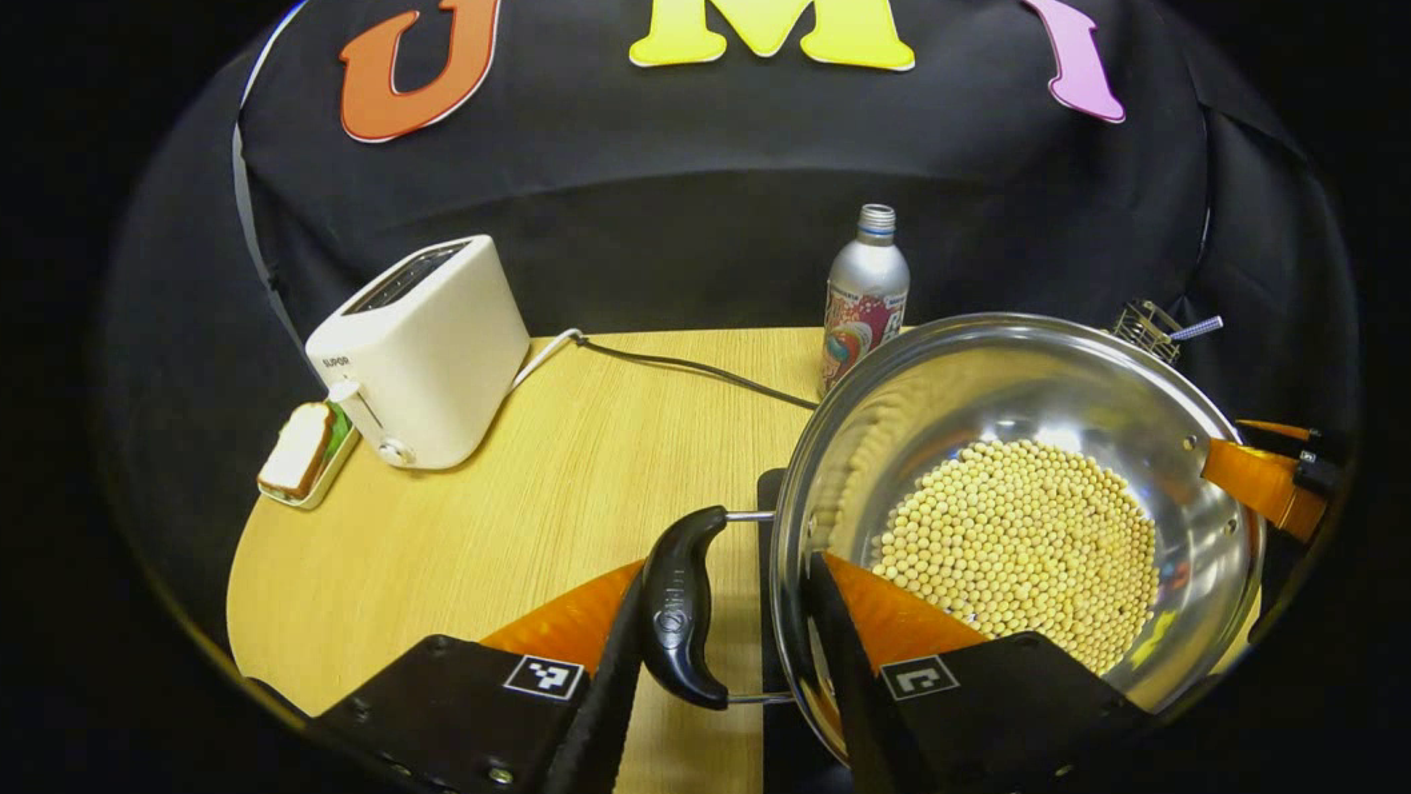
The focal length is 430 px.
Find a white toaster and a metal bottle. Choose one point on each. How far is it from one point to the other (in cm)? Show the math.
White toaster: pixel (420, 348), depth ≈ 23.7 cm
Metal bottle: pixel (866, 296), depth ≈ 27.8 cm
Difference across the image ≈ 31.5 cm
Depth difference = 27.8 - 23.7 = 4.1 cm
Total distance = sqrt(difference across the image^2 + depth difference^2) = sqrt(31.5^2 + 4.1^2) = 31.8 cm
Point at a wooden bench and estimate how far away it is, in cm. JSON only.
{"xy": [534, 497], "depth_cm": 27.8}
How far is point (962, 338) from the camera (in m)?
0.182
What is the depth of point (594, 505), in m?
0.276
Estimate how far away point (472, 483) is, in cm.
28.2
